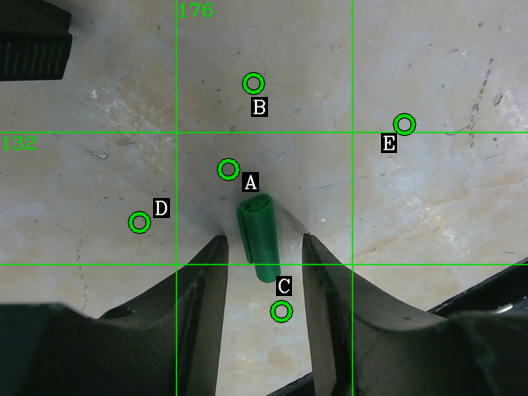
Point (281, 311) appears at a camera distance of 18.6 cm.
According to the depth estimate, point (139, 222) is 14.2 cm from the camera.
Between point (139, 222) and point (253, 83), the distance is 7.2 cm.
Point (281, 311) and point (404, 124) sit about 11.2 cm from each other.
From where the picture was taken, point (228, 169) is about 13.1 cm away.
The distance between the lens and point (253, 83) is 11.2 cm.
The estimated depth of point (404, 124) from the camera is 12.5 cm.
